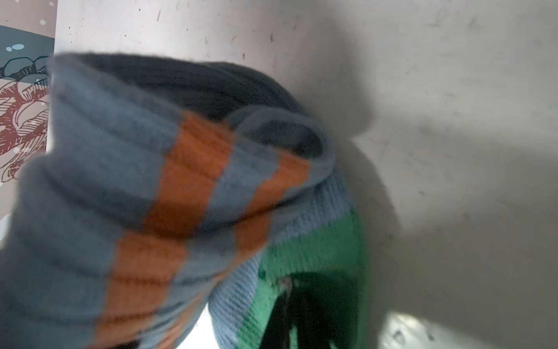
In this image, the depth of the spot at (510, 282) is roughly 62 mm.
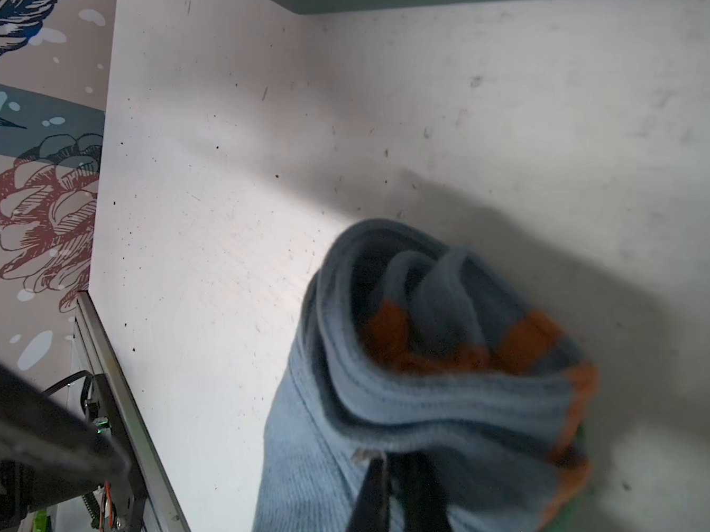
In this image, the depth of the spot at (203, 383) is roughly 259 mm.
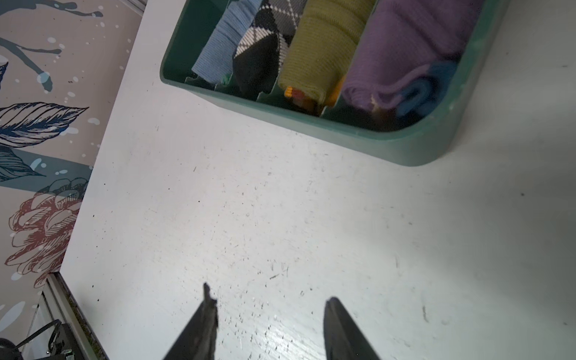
In this image, the depth of the spot at (4, 340) is roughly 346 mm.
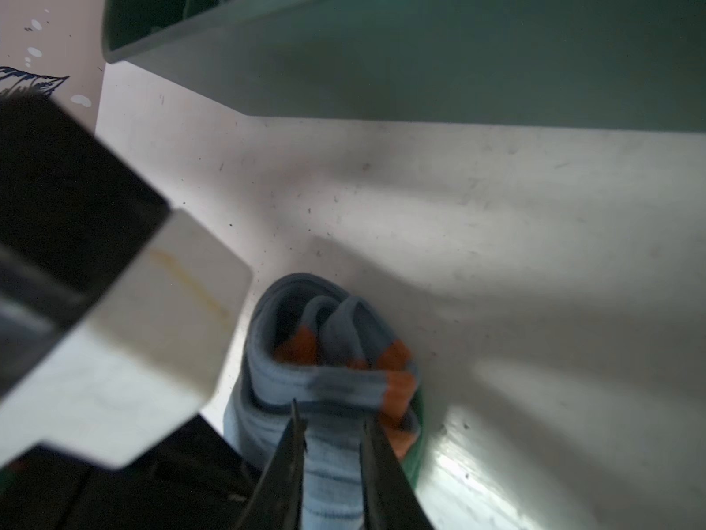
In this image, the depth of the spot at (389, 23) is roughly 65 mm.
